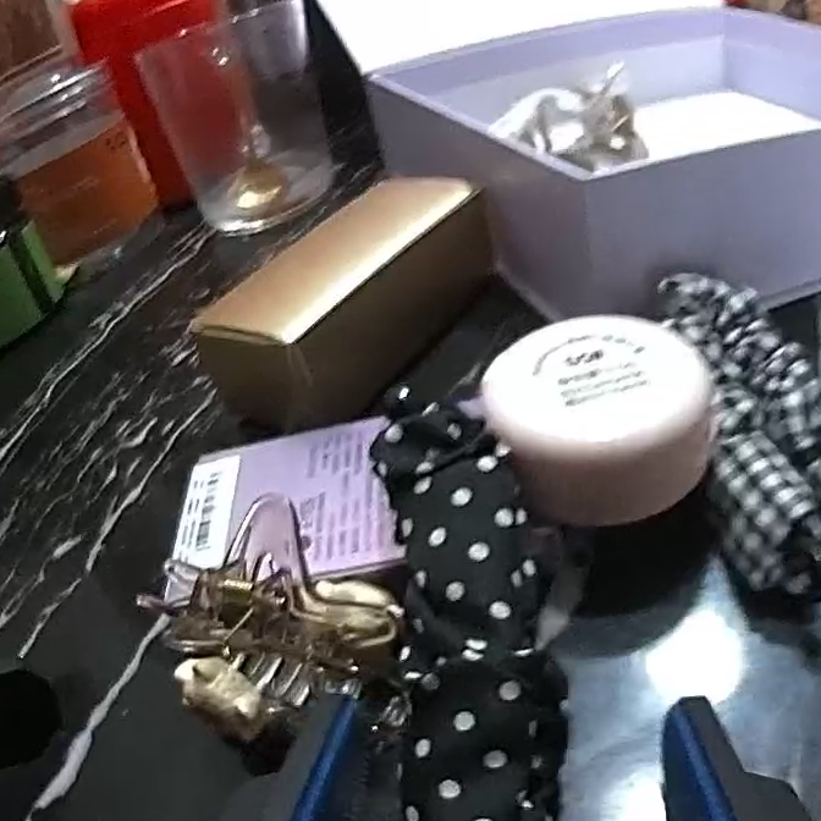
[request] How much distance separates the camera from the round pink compact?
A: 282 millimetres
B: 73 millimetres
C: 37 millimetres
D: 143 millimetres
[reply] D
[request] I'm wondering whether the round pink compact is less wide than 70 millimetres.
A: No
B: Yes
[reply] B
